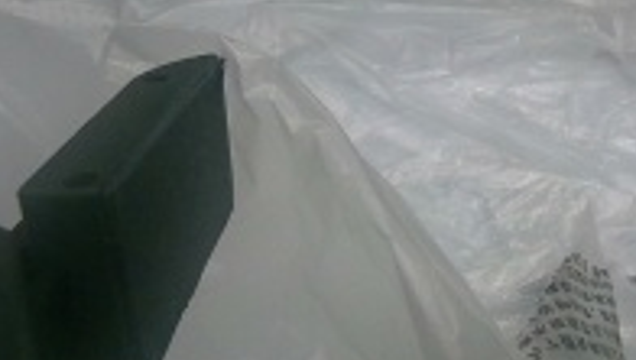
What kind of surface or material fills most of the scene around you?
Most of the scene is covered by crinkled, translucent whitish sheeting.
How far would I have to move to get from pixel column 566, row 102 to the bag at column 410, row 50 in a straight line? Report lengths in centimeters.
6.1
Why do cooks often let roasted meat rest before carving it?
Resting helps the meat hold on to its juices when it is cut.
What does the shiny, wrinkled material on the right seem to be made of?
It seems to be made of thin plastic film.
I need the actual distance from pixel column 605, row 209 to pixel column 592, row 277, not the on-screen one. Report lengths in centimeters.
4.6
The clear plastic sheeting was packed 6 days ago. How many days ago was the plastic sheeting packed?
6 days ago
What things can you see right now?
A dark gripper part, crinkled whitish sheeting, and a patch of dark printing
